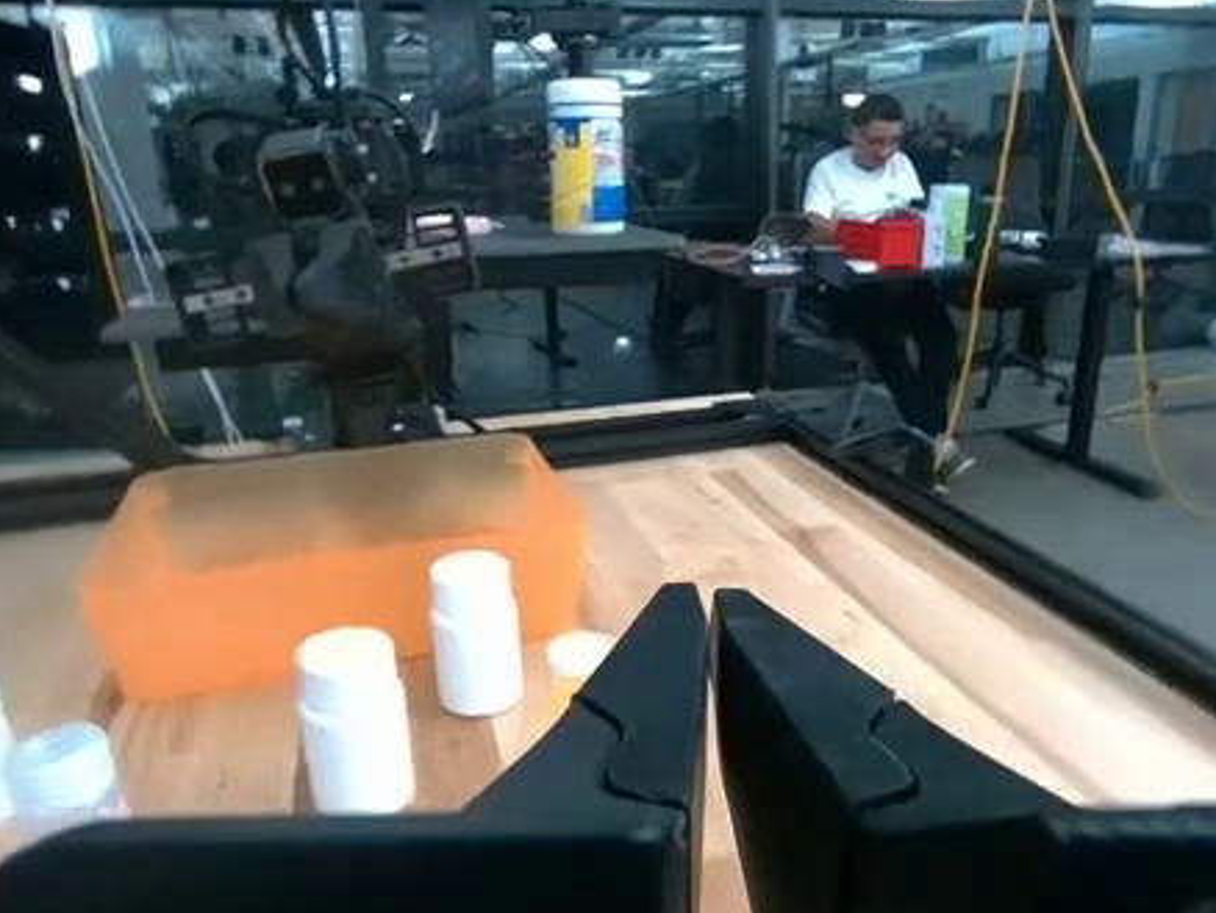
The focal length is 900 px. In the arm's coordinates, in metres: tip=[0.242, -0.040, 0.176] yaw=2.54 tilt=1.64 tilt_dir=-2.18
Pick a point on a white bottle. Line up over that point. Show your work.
White bottle: at (353, 695)
Going straight down, the gripper lands: below the image
Gap right in the image ≈ -0.122 m
Gap up in the image ≈ 0.204 m
Image right, in the arm's axes = (cos(yaw), sin(yaw)) = (cos(2.54), sin(2.54)) = (-0.824, 0.566)
Image up, in the arm's axes = (-sin(yaw), cos(yaw)) = (-0.566, -0.824)
Move = gap right × image right + gap up × image up = -0.122 × (-0.824, 0.566) + 0.204 × (-0.566, -0.824) = (-0.015, -0.237) m
New position = tip + move = (0.242, -0.040) + (-0.015, -0.237) = (0.227, -0.277) m
Distance to move = √((-0.015)² + (-0.237)²) = 0.237 m
Lined up already (within 0.02 m)? 0.237 ≥ 0.02, so no
